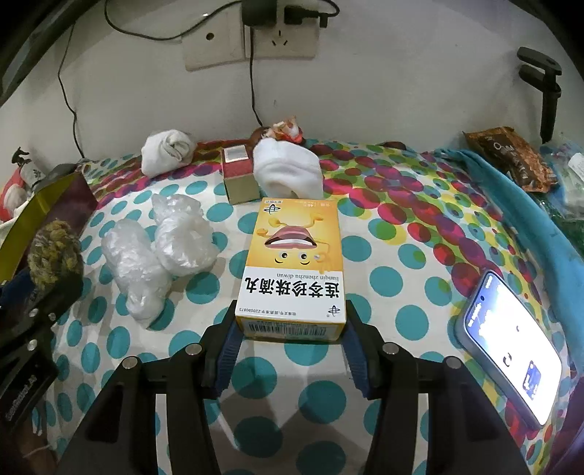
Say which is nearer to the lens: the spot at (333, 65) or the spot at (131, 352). The spot at (131, 352), I think.
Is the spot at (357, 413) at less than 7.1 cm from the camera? nope
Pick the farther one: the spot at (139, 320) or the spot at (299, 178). The spot at (299, 178).
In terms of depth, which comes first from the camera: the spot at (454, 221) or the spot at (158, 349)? Closer: the spot at (158, 349)
